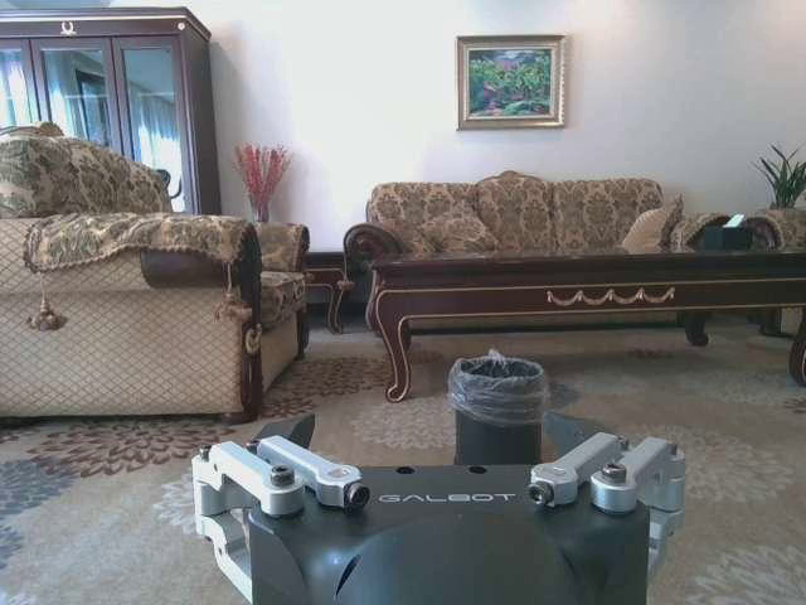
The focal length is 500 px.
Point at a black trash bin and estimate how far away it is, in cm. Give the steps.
Position in the image: (496, 391)
Edge pixels: (454, 407), (544, 407)
Size in pixels = 544 - 454 = 90 px
Physical size ≈ 21.8 cm
Distance = focal length · physical size / size in pixels = 500 · 21.8 / 90 = 121.1 cm
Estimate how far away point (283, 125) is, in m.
3.674
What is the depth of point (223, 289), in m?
1.496
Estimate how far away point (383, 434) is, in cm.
152.7
